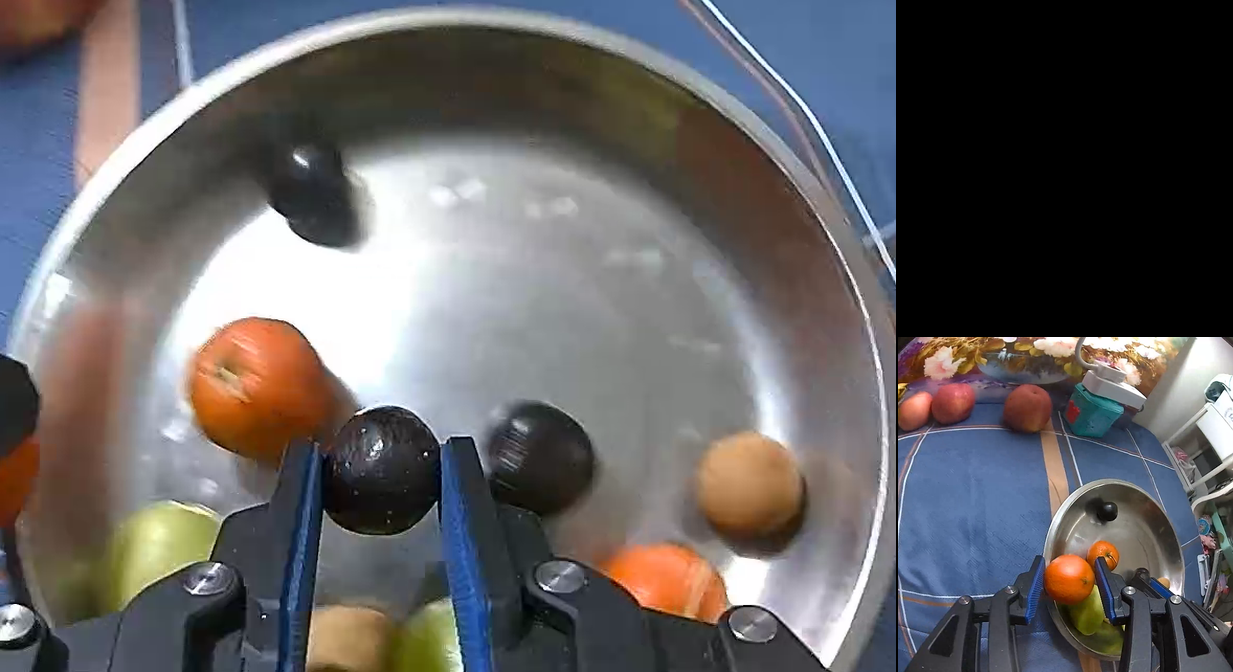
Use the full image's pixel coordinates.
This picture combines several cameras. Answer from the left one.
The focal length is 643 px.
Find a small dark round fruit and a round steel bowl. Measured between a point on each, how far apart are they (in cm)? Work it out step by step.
Small dark round fruit: at (382, 471), depth ≈ 11.8 cm
Round steel bowl: at (774, 160), depth ≈ 14.6 cm
Difference in the image plane ≈ 12.7 cm
Depth difference = 14.6 - 11.8 = 2.8 cm
Distance = sqrt(difference in the image plane^2 + depth difference^2) = sqrt(12.7^2 + 2.8^2) = 13.0 cm
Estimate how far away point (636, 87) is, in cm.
16.8
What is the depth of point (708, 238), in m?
0.17
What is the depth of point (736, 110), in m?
0.15
